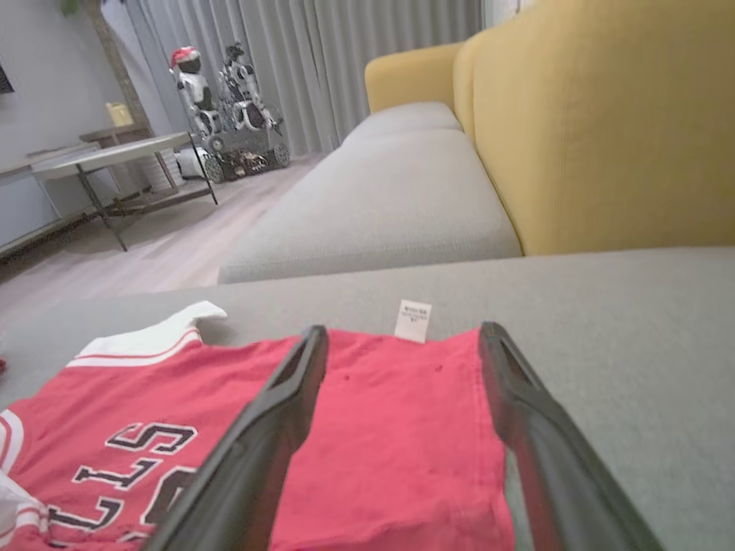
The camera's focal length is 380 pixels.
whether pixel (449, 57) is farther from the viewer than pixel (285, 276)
Yes.
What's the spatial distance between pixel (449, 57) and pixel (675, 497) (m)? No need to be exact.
2.8
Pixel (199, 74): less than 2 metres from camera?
No.
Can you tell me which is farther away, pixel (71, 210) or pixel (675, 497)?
pixel (71, 210)
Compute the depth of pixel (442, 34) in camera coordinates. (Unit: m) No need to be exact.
3.3
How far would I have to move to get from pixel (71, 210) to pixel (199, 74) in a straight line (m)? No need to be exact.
1.7
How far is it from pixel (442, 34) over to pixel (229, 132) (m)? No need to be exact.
2.0
